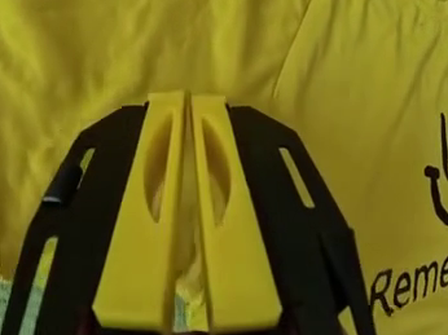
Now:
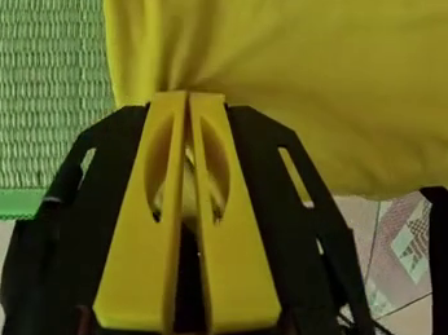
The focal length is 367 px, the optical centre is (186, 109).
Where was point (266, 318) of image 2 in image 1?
on the gripper
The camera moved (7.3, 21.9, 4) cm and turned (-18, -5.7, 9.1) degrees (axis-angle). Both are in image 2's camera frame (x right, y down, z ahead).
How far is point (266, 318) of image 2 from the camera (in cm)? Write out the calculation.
Same point in image 1: it moves with the camera, so can't triangulate
Depth by eye ≈ 6.1 cm
